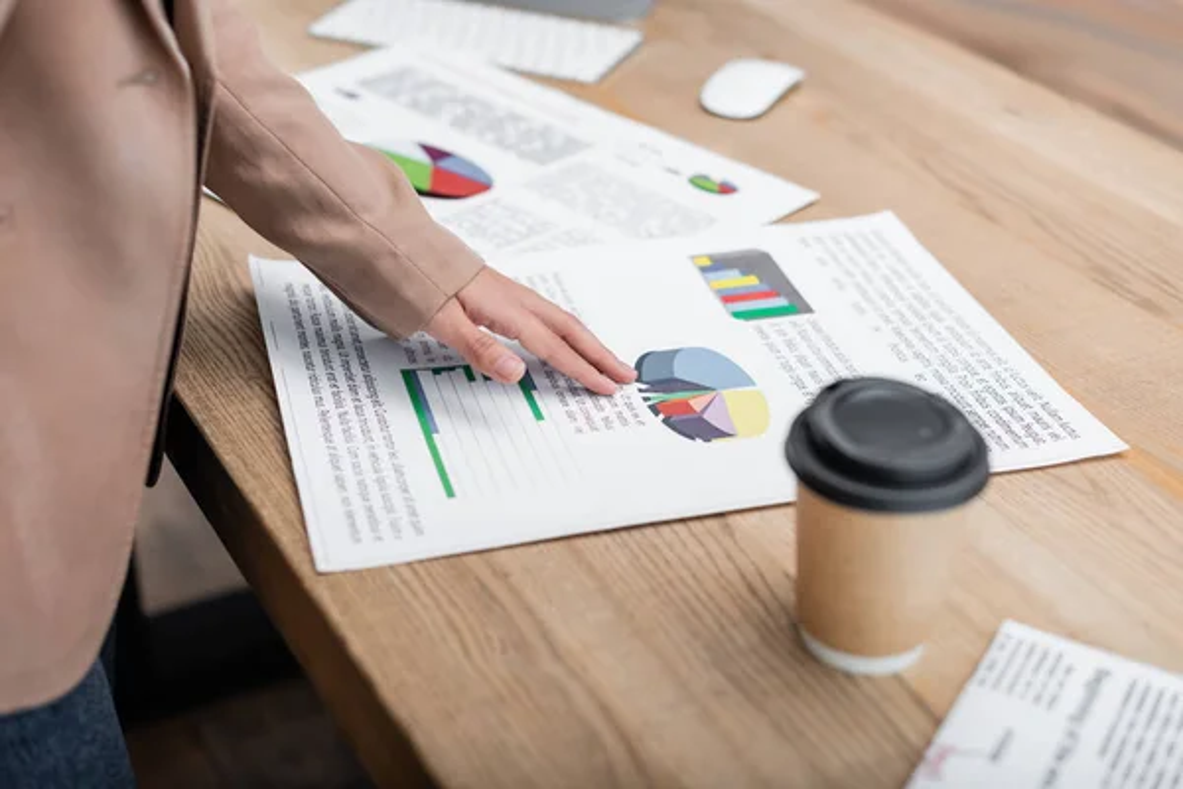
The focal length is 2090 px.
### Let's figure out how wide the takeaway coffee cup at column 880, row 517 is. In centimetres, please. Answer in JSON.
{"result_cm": 8}

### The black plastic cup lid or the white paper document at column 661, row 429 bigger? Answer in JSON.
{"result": "white paper document"}

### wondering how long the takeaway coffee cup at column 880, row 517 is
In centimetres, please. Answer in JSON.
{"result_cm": 13}

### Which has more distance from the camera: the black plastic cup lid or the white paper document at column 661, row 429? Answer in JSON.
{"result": "white paper document"}

